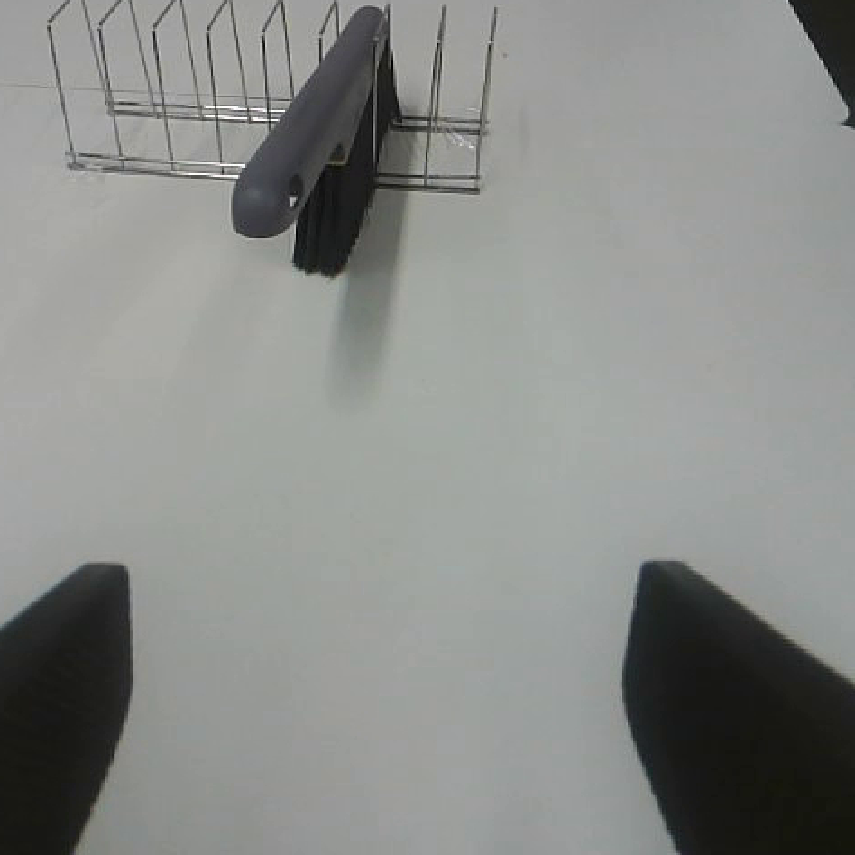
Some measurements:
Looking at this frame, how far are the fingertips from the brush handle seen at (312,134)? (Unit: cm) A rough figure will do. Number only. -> 37
